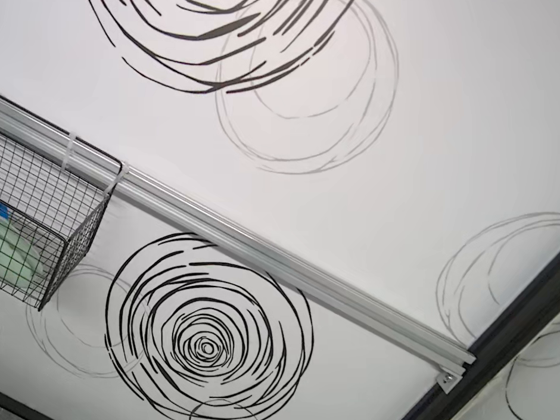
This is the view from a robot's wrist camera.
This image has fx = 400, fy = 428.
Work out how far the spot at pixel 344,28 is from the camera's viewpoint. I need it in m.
About 0.500 meters from the camera.

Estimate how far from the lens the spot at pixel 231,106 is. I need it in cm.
Estimated at 50.6 centimeters.

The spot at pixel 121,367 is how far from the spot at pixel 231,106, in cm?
Estimated: 40.8 centimeters.

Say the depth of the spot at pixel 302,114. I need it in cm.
The spot at pixel 302,114 sits about 51.9 centimeters away.

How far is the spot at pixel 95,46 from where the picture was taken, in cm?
Its depth is about 46.8 centimeters.

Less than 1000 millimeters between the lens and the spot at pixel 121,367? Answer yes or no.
yes

